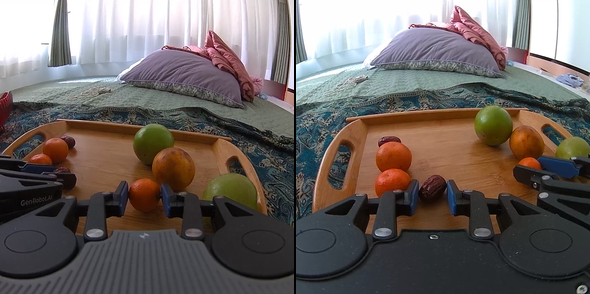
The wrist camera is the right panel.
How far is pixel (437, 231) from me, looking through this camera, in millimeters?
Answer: 64
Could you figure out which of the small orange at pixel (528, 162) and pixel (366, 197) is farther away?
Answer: small orange at pixel (528, 162)
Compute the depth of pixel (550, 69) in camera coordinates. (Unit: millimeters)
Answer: 1127
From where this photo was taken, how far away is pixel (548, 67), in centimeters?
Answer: 114.3
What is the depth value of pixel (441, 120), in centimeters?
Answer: 29.8
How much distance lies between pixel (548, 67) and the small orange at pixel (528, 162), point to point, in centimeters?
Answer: 146.9
